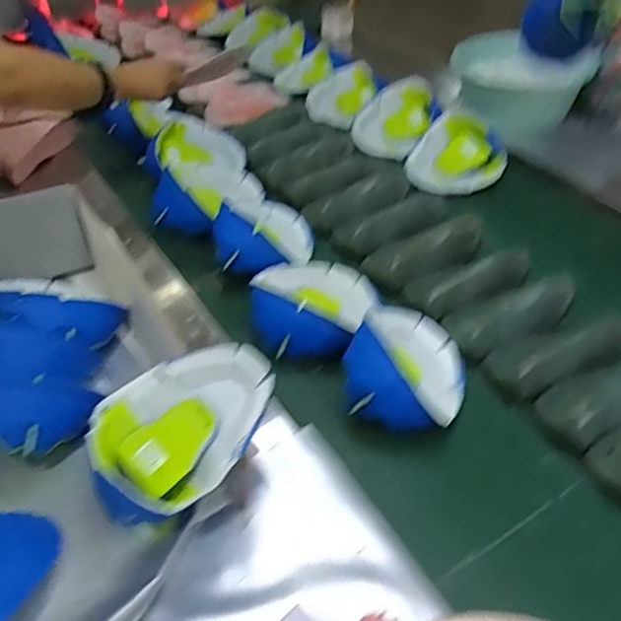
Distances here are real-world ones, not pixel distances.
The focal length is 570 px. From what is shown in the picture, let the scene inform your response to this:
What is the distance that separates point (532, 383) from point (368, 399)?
0.24m

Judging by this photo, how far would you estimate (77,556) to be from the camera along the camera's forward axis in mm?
588

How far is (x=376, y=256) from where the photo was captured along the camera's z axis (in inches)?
37.76

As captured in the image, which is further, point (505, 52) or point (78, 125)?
point (505, 52)

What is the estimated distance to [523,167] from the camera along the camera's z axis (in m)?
1.16

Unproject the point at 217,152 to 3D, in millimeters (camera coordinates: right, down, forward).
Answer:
(-195, -332, 1205)

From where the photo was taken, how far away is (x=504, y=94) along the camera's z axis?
143.3 cm

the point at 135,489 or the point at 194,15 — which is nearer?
the point at 135,489

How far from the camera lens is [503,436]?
0.74m

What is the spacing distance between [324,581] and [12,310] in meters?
0.48

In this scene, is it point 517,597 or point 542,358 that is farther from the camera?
point 542,358

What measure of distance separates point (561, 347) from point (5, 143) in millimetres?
1087

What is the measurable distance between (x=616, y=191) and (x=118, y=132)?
107.8 centimetres

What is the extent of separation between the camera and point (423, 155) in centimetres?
121.1

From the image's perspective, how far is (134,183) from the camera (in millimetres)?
1208

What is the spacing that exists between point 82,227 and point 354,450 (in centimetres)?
56.1

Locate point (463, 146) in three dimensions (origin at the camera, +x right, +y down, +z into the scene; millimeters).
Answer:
(315, -337, 1181)

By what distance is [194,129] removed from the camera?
122.6cm

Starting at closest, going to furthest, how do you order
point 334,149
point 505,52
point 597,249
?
point 597,249
point 334,149
point 505,52

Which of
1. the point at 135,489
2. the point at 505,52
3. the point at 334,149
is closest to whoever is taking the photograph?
the point at 135,489

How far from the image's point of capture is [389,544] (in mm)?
620

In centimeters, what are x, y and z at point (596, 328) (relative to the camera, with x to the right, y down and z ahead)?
(39.1, 2.5, 78.5)

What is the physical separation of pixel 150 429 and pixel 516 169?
90.0 centimetres
